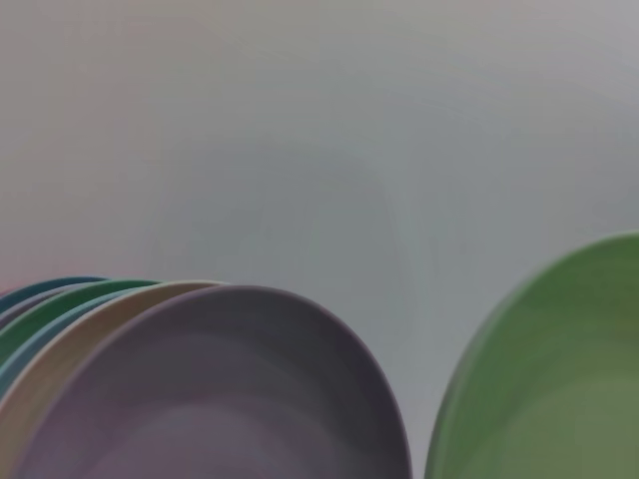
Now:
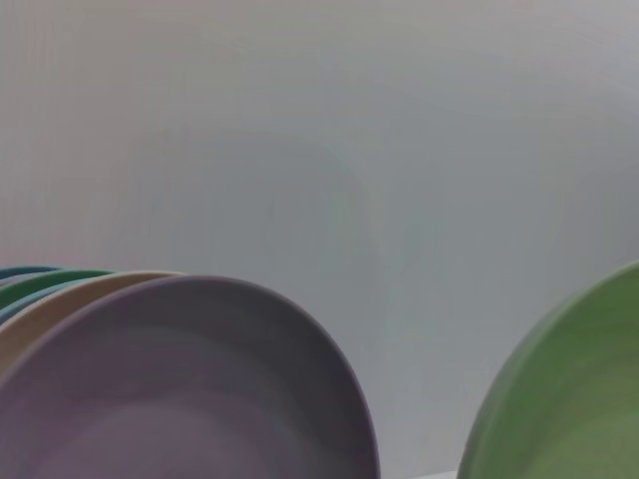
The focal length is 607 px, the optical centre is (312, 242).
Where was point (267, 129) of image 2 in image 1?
[298, 144]
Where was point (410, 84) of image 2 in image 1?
[438, 98]
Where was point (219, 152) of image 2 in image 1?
[253, 166]
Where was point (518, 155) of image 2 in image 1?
[545, 166]
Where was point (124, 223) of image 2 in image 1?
[164, 235]
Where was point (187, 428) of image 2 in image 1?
[229, 428]
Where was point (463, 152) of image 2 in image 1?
[490, 163]
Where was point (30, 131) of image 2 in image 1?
[78, 149]
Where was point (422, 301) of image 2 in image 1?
[451, 310]
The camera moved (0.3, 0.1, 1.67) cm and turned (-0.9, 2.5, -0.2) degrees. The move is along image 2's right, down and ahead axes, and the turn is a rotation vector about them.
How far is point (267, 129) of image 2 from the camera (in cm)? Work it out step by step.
In image 1: (298, 144)
Lens distortion: small
Without the rotation = (298, 144) rotated by (0.9, -2.5, 0.2) degrees = (272, 134)
Parallax in x = 272 − 267 = 5 px, too small to triangulate
Depth ≈ 47.0 cm
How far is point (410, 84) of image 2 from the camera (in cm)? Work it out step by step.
In image 1: (438, 98)
Lens distortion: small
Without the rotation = (438, 98) rotated by (0.9, -2.5, 0.2) degrees = (412, 89)
Parallax in y = 89 − 84 = 5 px, too small to triangulate
Depth ≈ 52.3 cm
